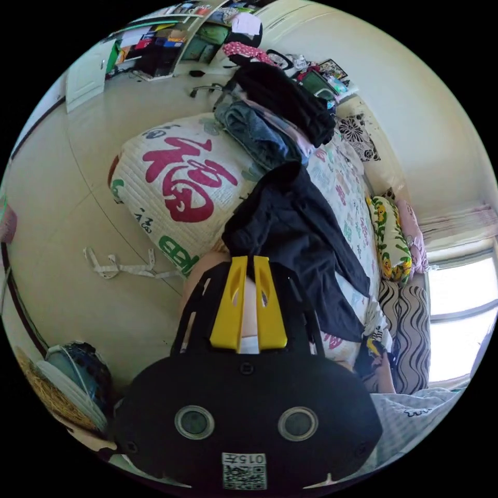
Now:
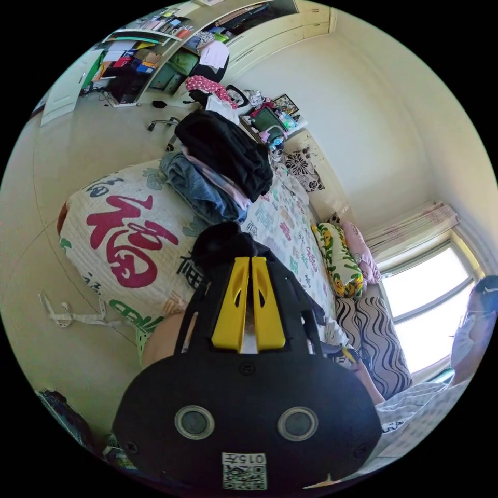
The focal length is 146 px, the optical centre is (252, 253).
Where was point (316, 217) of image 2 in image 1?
[370, 190]
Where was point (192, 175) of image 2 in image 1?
[253, 118]
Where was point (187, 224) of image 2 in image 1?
[246, 169]
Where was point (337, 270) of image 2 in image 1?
[387, 249]
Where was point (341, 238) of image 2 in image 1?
[395, 215]
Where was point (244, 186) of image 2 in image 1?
[308, 129]
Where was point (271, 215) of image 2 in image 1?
[326, 175]
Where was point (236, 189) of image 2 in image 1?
[299, 132]
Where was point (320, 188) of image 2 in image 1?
[376, 158]
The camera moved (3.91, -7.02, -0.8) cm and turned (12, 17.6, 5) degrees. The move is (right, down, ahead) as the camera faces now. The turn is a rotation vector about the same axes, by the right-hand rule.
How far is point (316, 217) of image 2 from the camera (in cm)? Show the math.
Match in image 1: (370, 190)
Lens distortion: too large to triangulate
Estimated depth ≈ 259.4 cm
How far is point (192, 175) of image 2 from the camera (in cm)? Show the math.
Match in image 1: (253, 118)
Lens distortion: too large to triangulate
Estimated depth ≈ 33.8 cm
